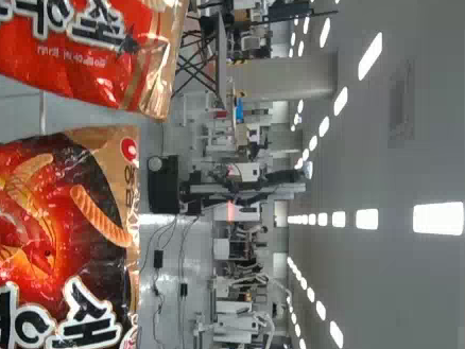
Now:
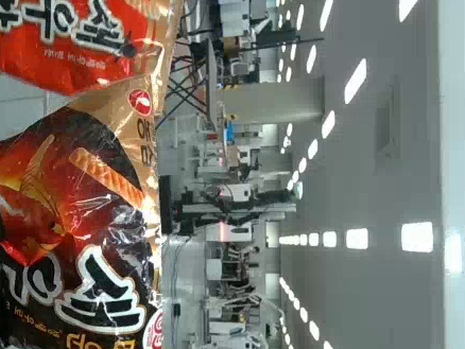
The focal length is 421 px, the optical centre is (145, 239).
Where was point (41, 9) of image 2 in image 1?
[33, 1]
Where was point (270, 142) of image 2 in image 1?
[280, 119]
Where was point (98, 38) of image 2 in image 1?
[96, 34]
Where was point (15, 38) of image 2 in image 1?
[5, 34]
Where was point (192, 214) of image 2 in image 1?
[200, 194]
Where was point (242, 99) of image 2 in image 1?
[252, 75]
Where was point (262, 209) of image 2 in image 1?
[271, 189]
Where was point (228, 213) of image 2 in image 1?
[237, 194]
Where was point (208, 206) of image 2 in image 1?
[216, 186]
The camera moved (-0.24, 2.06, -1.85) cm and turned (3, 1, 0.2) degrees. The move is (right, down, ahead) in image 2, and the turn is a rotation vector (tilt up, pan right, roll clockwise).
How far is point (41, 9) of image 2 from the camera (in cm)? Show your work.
Same point in image 1: (33, 1)
Lens distortion: small
Corrected for the turn = (33, 1) rotated by (-3, -1, -0.2) degrees = (28, 29)
Parallax in y = 29 - 9 = 20 px
Pixels from centre = 29 - 239 = -210 px
Depth = (focal length * move down - pixels from centre * move ahead) / parallax = (421 * 2.06 - (-210) * (-1.85)) / 20 = (867.26 - 388.5) / 20 = 478.76 / 20 = 23.9 cm
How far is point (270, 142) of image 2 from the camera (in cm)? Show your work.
Same point in image 1: (280, 119)
Lens distortion: small
Corrected for the turn = (280, 119) rotated by (-3, -1, -0.2) degrees = (270, 143)
Parallax in y = 143 - 142 = 1 px, too small to triangulate
Depth: about 624.9 cm
